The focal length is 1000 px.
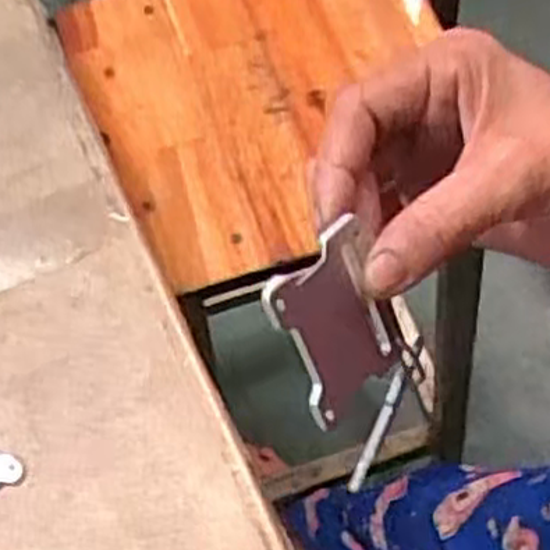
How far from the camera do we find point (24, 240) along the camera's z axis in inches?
21.06

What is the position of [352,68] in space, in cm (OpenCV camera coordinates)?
(6.4, -16.6, 83.6)

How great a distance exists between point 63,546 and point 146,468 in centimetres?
5.2

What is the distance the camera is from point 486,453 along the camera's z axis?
138.3 centimetres

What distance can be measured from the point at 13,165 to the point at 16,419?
0.150m

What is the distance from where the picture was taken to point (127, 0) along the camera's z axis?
0.831 meters

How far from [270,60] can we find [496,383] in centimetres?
68.3

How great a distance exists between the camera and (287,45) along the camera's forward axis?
0.817m

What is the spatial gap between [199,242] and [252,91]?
0.143 m

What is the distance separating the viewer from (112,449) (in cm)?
47.4

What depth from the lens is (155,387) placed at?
1.606 feet

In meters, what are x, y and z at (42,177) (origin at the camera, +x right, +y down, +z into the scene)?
(-0.126, -0.052, 0.553)

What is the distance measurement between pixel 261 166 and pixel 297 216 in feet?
0.156

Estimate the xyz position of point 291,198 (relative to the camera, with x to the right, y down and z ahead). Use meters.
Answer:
(0.013, -0.055, 0.749)

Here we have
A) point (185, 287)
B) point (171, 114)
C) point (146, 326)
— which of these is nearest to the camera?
point (146, 326)

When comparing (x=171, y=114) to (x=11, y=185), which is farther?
(x=171, y=114)

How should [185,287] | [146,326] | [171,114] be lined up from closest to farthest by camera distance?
[146,326] < [185,287] < [171,114]

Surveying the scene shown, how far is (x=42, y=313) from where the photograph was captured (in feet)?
1.686

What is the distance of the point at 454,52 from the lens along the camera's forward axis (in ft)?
1.036

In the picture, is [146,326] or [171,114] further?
[171,114]

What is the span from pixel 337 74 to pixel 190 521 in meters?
0.469

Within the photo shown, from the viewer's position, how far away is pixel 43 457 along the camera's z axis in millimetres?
471
